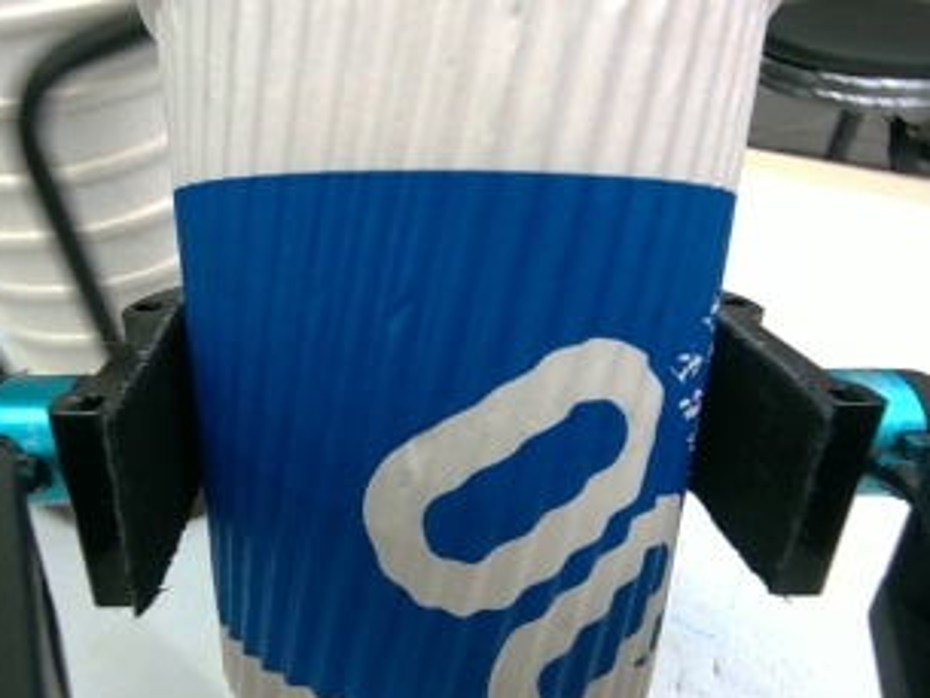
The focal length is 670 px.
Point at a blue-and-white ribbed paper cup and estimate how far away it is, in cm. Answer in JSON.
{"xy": [455, 163], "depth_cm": 5.9}
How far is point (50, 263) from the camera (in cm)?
14.9
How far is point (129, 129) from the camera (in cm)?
13.9
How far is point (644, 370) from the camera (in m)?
0.069
